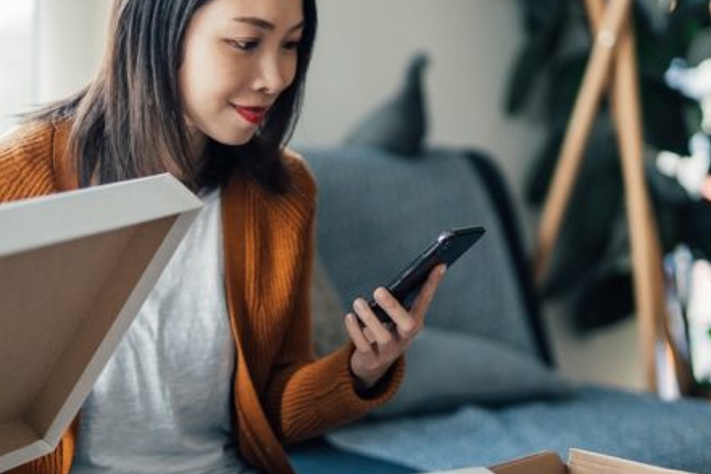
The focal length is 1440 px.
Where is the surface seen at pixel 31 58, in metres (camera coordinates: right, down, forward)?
(-0.58, -0.32, 2.59)

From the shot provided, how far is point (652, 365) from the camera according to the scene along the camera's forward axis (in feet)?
9.03

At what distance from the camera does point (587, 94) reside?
2.82 metres

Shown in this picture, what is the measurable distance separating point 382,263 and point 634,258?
57 centimetres

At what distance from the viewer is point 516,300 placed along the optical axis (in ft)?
8.90

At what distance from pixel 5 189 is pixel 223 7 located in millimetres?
277

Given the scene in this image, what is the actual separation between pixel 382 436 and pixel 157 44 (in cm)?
89

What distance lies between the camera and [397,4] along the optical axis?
298 cm

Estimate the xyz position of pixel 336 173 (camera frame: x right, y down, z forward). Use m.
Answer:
(-0.03, -0.11, 2.51)

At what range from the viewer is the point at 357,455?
208 cm

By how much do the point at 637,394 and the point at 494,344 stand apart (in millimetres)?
295

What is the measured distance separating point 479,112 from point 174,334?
5.89 feet

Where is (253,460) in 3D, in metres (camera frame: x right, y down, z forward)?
(-0.11, 0.24, 1.52)

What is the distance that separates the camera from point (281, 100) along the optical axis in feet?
5.13

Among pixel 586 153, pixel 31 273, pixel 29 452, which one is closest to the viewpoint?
pixel 31 273

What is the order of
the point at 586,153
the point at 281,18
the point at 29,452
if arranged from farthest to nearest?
1. the point at 586,153
2. the point at 281,18
3. the point at 29,452

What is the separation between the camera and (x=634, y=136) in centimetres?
277

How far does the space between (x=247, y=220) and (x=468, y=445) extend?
706 mm

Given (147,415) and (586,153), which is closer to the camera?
(147,415)

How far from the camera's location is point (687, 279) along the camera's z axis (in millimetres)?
3202

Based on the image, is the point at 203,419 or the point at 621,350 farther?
the point at 621,350

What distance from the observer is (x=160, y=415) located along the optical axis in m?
1.46
